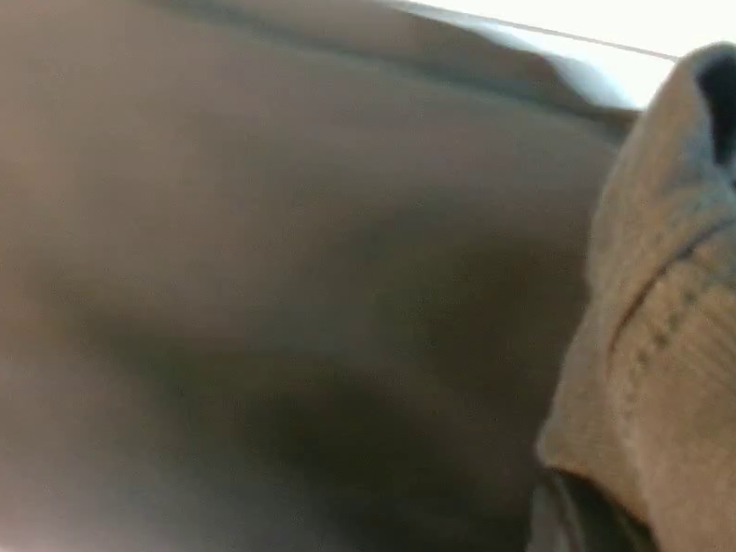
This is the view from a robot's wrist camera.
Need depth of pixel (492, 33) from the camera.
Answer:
About 295 mm
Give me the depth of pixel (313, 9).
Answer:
About 300 mm
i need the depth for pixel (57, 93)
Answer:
About 300 mm
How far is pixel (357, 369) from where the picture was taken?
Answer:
About 285 mm
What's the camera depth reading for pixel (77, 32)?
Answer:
About 302 mm
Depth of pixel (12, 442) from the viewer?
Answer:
About 283 mm
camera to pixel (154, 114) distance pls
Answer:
About 300 mm
